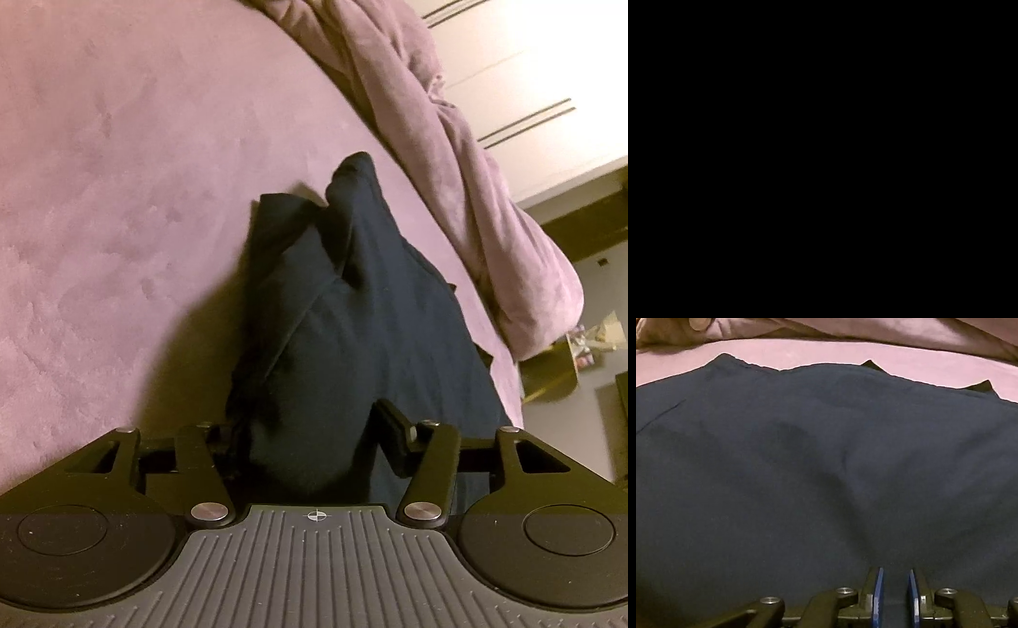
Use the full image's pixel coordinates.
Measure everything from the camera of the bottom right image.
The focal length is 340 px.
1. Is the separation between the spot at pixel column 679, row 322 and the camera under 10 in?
No.
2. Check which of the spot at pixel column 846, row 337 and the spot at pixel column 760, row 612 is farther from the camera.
The spot at pixel column 846, row 337.
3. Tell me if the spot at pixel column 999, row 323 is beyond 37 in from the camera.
No.
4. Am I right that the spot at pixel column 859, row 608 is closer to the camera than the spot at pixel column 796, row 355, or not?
Yes.
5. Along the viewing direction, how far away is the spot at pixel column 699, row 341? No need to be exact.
32 in.
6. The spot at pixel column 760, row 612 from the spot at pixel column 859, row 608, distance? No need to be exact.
1 in.
